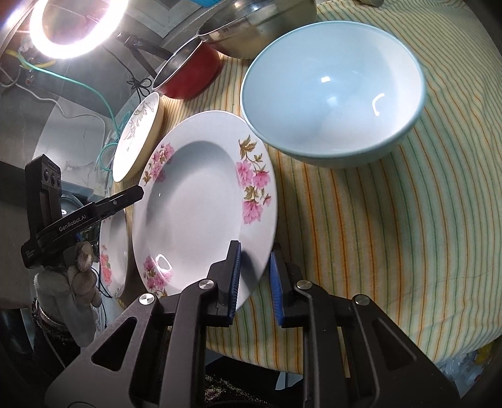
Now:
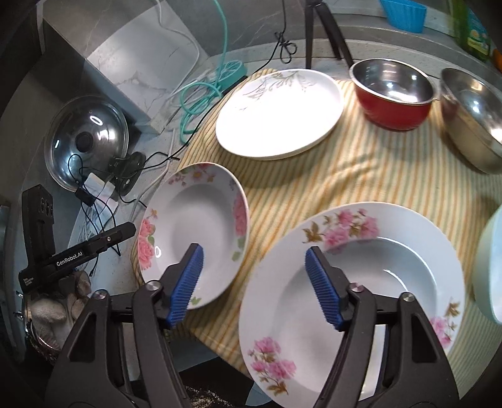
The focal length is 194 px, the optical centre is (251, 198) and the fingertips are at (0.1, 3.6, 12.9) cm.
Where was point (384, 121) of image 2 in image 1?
[189, 92]
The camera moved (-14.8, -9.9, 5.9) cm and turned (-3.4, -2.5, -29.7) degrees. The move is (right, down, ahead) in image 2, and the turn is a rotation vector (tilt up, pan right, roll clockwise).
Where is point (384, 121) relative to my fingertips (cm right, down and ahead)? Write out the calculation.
Match in image 1: (189, 92)
Lens distortion: too large to triangulate
Depth by eye ≈ 16.5 cm
Right of the camera ≈ 14.8 cm
Down from the camera ≈ -8.5 cm
From the fingertips = (right, down, depth) - fingertips = (14.8, -8.5, 16.5) - (0.1, 3.6, 12.9) = (14.7, -12.1, 3.6) cm
If I closed now, would that point be between the fingertips? no
